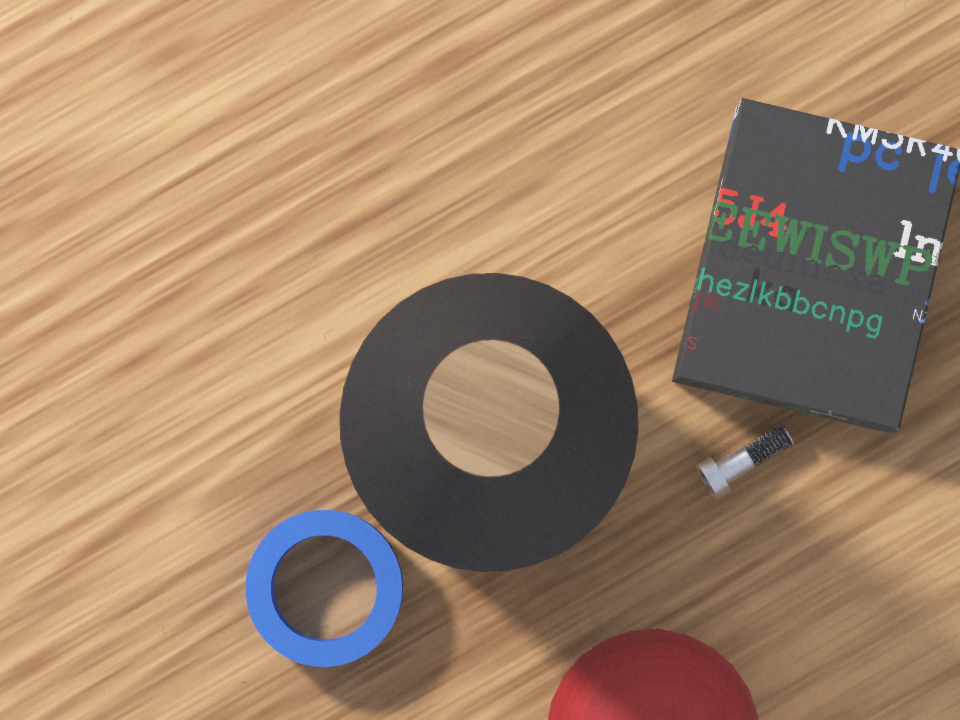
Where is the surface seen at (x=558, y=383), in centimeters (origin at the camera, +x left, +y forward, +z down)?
(-1.9, 83.0, 0.6)

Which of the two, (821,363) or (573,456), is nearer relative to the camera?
(573,456)

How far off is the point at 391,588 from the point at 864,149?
0.638 ft

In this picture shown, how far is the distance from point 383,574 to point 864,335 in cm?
16.2

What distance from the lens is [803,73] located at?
3.498ft

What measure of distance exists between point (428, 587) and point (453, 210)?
11.6cm

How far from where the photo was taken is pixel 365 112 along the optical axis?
1.066 meters

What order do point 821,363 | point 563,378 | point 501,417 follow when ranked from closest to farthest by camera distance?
point 501,417 → point 563,378 → point 821,363

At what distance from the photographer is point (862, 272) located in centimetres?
103.7

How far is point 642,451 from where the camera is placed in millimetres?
1061

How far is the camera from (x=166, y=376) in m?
1.062

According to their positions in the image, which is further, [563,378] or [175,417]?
[175,417]

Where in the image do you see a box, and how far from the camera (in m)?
(818,266), 1.037 m

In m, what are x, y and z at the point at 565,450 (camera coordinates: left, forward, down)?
(-0.021, 0.833, 0.022)

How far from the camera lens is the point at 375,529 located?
1042 mm

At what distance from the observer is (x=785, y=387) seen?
1.035 m

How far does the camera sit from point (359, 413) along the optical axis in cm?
86.2

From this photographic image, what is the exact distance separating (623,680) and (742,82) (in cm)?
19.3
